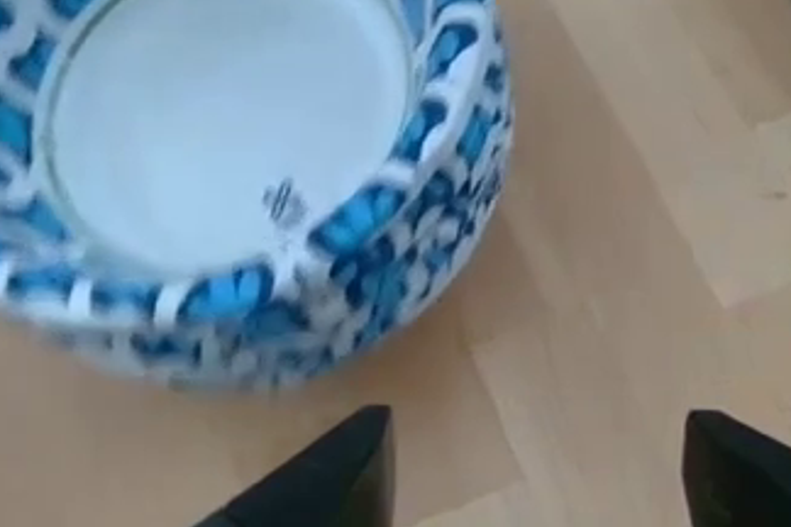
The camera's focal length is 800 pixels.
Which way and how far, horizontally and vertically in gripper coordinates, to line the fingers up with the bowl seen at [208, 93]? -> 0.093m to the left / 0.037m up.
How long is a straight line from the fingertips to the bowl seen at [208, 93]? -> 0.203m.
